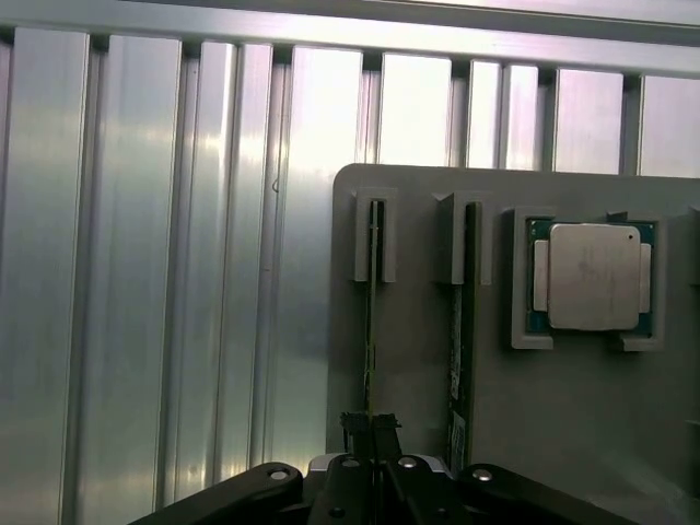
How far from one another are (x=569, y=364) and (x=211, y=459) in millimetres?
161

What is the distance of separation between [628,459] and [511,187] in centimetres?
13.0

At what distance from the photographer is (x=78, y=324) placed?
0.185m

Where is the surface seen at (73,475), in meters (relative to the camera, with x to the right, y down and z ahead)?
(-0.119, 0.090, 0.185)

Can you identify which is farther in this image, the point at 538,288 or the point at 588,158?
the point at 588,158

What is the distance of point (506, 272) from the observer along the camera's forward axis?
181mm

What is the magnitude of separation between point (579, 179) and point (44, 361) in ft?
0.806

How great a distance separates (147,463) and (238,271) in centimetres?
9.2

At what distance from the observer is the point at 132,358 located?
0.609ft

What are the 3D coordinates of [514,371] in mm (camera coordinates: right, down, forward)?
(71, 44, 184)

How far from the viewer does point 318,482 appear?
105 mm

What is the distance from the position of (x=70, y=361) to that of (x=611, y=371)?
23.5cm

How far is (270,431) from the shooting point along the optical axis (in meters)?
0.187

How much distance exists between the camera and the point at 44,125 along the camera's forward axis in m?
0.184

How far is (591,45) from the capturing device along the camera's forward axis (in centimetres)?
19.5

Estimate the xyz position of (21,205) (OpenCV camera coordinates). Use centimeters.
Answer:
(-14.1, -2.7, 18.3)

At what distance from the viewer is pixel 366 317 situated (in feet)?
0.593

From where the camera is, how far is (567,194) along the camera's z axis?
18.7 centimetres

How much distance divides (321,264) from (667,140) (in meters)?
0.169
